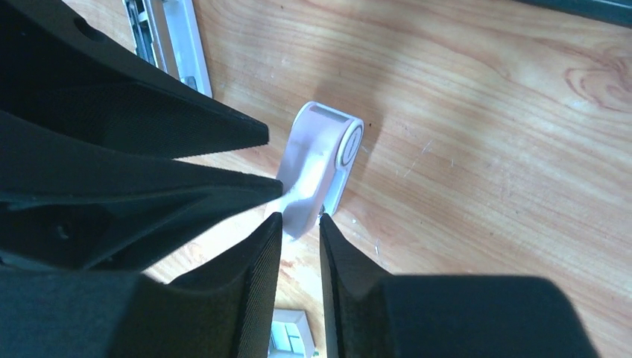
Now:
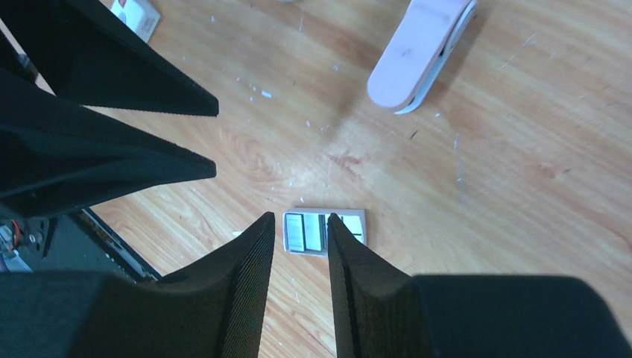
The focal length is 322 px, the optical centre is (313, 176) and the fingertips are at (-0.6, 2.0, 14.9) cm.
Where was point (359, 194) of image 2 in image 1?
[297, 295]
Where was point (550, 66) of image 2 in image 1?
[452, 173]
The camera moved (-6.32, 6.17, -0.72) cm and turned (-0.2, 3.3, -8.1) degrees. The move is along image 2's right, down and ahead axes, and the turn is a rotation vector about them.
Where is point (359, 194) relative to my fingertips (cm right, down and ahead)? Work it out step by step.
In image 1: (297, 295)
Lens distortion: small
With the camera's turn undone = (297, 295) rotated by (0.2, -3.3, 8.1) degrees = (262, 290)
Shift in x = 262 - 359 = -97 px
Pixels from centre = 262 - 313 = -51 px
Depth = (focal length * move right - pixels from centre * move ahead) / shift = (322 * (-6.32) - (-51) * (-0.72)) / (-97) = (-2035.04 - 36.72) / (-97) = -2071.76 / (-97) = 21.4 cm
Right of the camera = (x - centre x) * depth / focal length = (359 - 313) * 21.4 / 322 = 3.1 cm
Down from the camera = (y - centre y) * depth / focal length = (194 - 176) * 21.4 / 322 = 1.2 cm
Offset = (right, down, depth) - fingertips = (3.1, 1.2, 21.4) - (-0.6, 2.0, 14.9) = (3.7, -0.8, 6.5) cm
Between the fingers? no
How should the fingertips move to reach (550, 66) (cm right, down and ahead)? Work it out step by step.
In image 1: (452, 173)
Lens distortion: small
With the camera's turn undone = (452, 173) rotated by (0.2, -3.3, 8.1) degrees = (430, 190)
Shift in y = 190 - 66 = 124 px
Pixels from centre = 190 - 176 = 14 px
Depth = (focal length * move down - pixels from centre * move ahead) / shift = (322 * 6.17 - 14 * (-0.72)) / 124 = (1986.74 - (-10.08)) / 124 = 1996.82 / 124 = 16.1 cm
Right of the camera: about 12.0 cm
Down from the camera: about -5.6 cm
Offset = (right, down, depth) - fingertips = (12.0, -5.6, 16.1) - (-0.6, 2.0, 14.9) = (12.6, -7.6, 1.2) cm
Between the fingers? no
